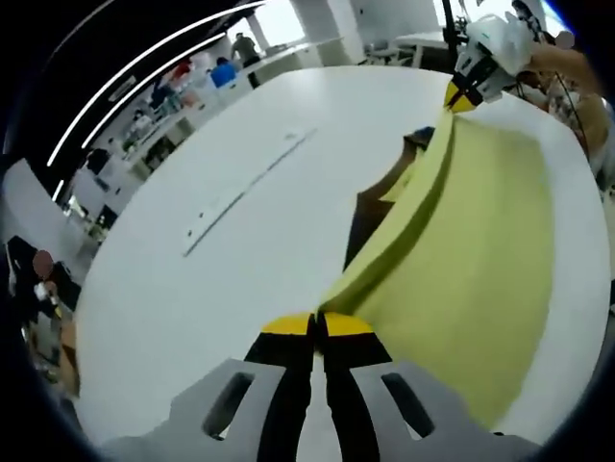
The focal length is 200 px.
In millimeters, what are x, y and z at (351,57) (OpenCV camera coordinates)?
(649, -3132, 2762)

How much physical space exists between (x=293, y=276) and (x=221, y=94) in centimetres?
224.2

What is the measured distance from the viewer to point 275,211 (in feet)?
0.765

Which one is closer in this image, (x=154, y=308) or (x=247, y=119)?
(x=154, y=308)

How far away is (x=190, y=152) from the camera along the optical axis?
0.494m

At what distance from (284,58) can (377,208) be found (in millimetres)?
3026

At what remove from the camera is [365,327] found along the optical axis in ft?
0.284

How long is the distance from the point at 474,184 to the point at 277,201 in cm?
22.7

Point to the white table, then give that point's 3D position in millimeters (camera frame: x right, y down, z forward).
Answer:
(240, 241), at (-87, 16, 224)

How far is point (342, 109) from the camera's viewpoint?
13.45 inches

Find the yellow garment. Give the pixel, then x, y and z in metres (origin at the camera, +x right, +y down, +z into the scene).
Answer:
[471, 269], at (0.121, 0.033, 0.122)

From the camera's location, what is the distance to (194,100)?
1.543 m

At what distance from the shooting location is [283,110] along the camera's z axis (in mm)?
425

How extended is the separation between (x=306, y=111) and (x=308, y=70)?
1.587ft

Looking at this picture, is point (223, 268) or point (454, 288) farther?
point (223, 268)

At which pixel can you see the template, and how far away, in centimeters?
[370, 207], 18.9 centimeters

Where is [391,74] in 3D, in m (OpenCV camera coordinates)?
(0.209, -0.421, 0.419)

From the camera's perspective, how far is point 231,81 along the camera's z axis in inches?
64.66

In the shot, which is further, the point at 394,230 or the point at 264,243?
the point at 264,243

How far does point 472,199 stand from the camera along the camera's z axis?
0.515 ft
